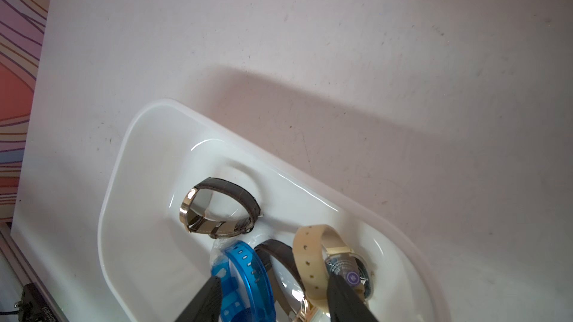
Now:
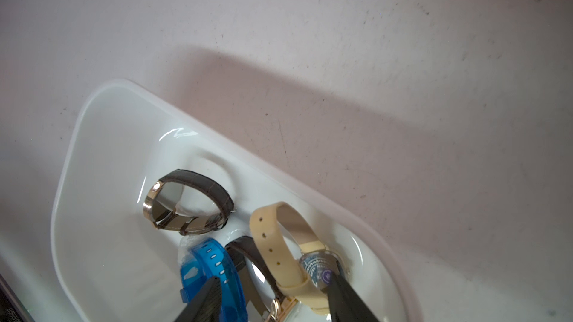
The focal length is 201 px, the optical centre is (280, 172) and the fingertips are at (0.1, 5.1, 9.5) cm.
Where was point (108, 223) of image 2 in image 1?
[144, 227]
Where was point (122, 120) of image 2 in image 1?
[161, 133]
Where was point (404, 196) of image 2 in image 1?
[424, 201]
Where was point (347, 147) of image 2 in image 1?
[368, 156]
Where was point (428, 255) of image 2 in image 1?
[449, 257]
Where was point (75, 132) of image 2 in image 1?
[123, 145]
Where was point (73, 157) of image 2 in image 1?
[118, 167]
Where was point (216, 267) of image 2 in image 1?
[248, 267]
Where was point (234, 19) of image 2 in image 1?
[260, 42]
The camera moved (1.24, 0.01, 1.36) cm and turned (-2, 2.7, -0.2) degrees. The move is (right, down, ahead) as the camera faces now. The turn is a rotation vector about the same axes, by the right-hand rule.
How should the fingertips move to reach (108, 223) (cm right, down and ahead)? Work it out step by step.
Same point in image 1: (144, 227)
Lens distortion: small
With the camera's turn undone = (144, 227) rotated by (2, -2.7, 0.2) degrees = (131, 221)
Parallax in x = 131 − 108 = 23 px
Pixels from centre = 131 − 280 = -149 px
Depth = (focal length × move right − pixels from centre × move ahead) ÷ parallax = (201 × 1.24 − (-149) × 1.36) ÷ 23 = (249.24 − (-202.64)) ÷ 23 = 451.88 ÷ 23 = 19.6 cm
Right of the camera ≈ -16.7 cm
Down from the camera ≈ 4.7 cm
Offset = (right, down, depth) − fingertips = (-16.7, 4.7, 19.6) − (0.1, 5.1, 9.5) = (-16.8, -0.4, 10.1) cm
Between the fingers? no
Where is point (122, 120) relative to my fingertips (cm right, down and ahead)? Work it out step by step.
Same point in image 1: (161, 133)
Lens distortion: small
With the camera's turn undone = (161, 133) rotated by (2, -2.7, 0.2) degrees = (147, 124)
Parallax in x = 147 − 122 = 25 px
Pixels from centre = 147 − 280 = -133 px
Depth = (focal length × move right − pixels from centre × move ahead) ÷ parallax = (201 × 1.24 − (-133) × 1.36) ÷ 25 = (249.24 − (-180.88)) ÷ 25 = 430.12 ÷ 25 = 17.2 cm
Right of the camera ≈ -13.5 cm
Down from the camera ≈ -4.2 cm
Offset = (right, down, depth) − fingertips = (-13.5, -4.2, 17.2) − (0.1, 5.1, 9.5) = (-13.6, -9.3, 7.7) cm
Between the fingers? no
